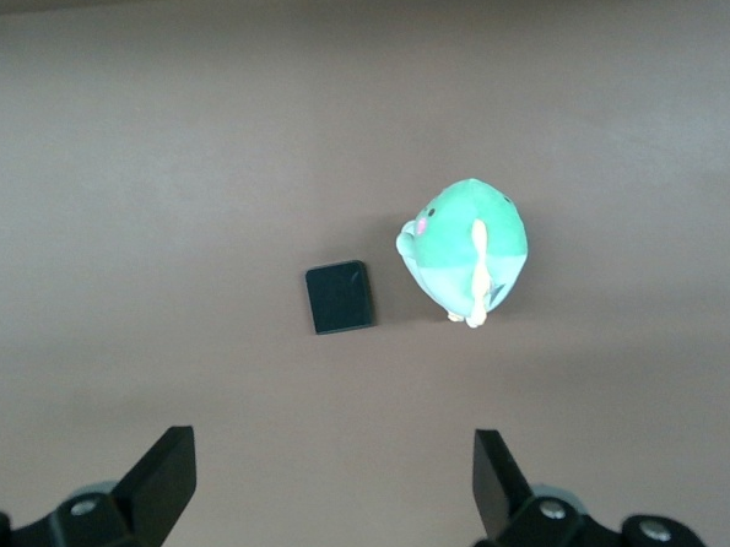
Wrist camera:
Work out how much farther pixel x=233, y=70 lies from the camera than pixel x=595, y=537 does. Roughly is fine.

48 centimeters

Where along the depth axis is pixel x=0, y=227, counting from the camera? Roughly is fine.

62 centimeters

Estimate how far from the lens the phone at x=340, y=298 is. Roughly is fine.

59 centimeters

